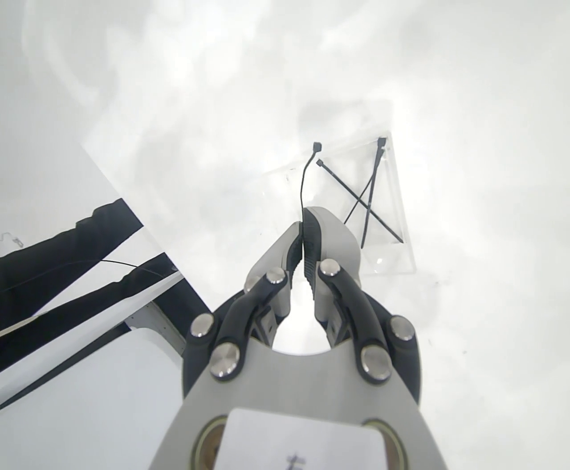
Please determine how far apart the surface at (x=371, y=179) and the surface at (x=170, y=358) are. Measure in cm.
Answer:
It comes to 38.0 cm.
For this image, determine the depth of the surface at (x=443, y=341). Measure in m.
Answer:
It's about 0.179 m away.
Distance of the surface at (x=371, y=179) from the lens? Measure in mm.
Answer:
Estimated at 155 mm.
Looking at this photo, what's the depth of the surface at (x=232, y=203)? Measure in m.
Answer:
Approximately 0.210 m.
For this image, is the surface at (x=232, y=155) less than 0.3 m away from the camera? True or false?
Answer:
True
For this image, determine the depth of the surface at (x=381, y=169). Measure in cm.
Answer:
The depth is 15.1 cm.
